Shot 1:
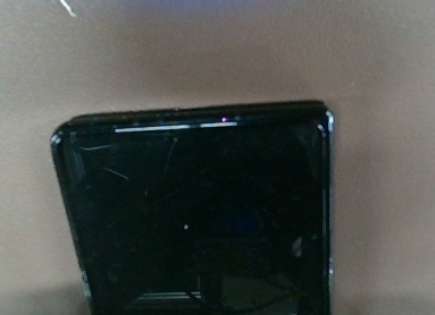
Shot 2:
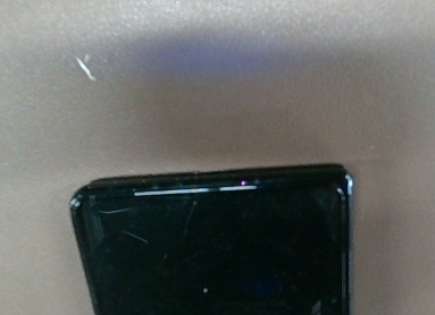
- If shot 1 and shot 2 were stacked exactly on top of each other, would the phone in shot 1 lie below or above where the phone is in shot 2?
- Above.
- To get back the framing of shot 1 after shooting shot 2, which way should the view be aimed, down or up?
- Down.
